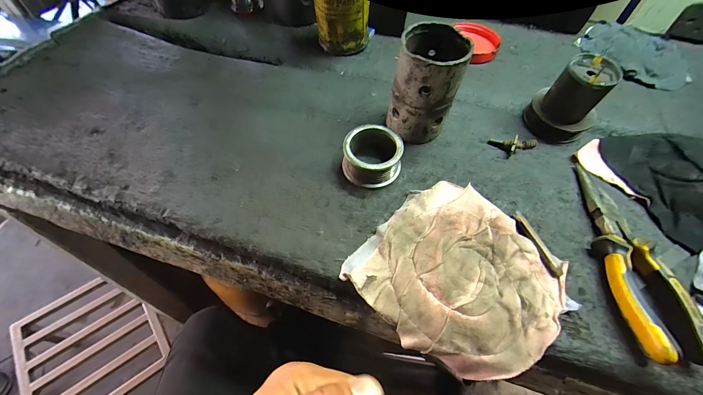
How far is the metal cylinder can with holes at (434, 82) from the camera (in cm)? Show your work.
Endpoints: (441, 22), (418, 144)
Physical size ≈ 13.5 cm
Size in pixels = √((441 - 418)² + (144 - 22)²) = 124 px
Focal length ≈ 300 px
Distance = focal length × physical size / size in pixels = 300 × 13.5 / 124 = 32.7 cm
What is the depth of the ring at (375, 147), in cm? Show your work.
Endpoints: (372, 124), (372, 188)
Physical size ≈ 6.9 cm
Size in pixels = 188 - 124 = 64 px
Distance = focal length × physical size / size in pixels = 300 × 6.9 / 64 = 32.3 cm
